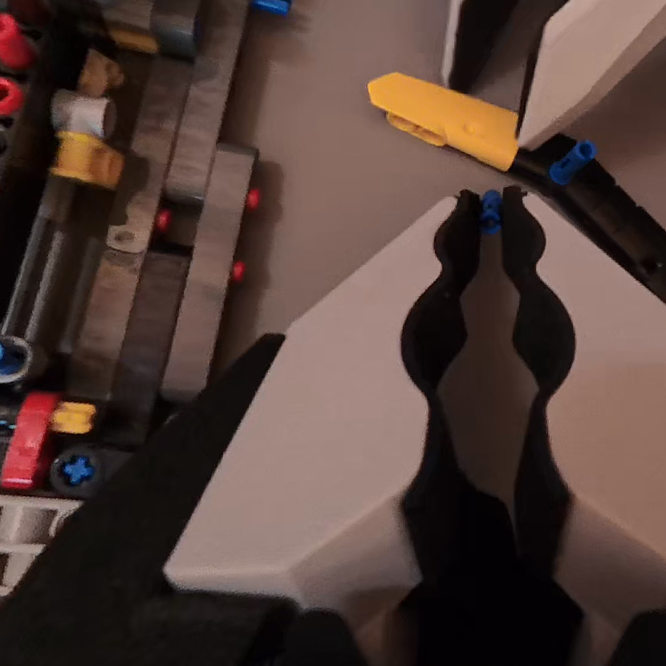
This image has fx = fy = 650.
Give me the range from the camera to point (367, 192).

Roughly 0.154 m.

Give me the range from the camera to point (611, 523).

Roughly 0.065 m.

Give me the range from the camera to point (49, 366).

Roughly 0.139 m.

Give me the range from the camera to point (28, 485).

Roughly 0.119 m.

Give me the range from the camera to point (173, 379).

Roughly 0.136 m.

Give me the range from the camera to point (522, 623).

Roughly 0.141 m.

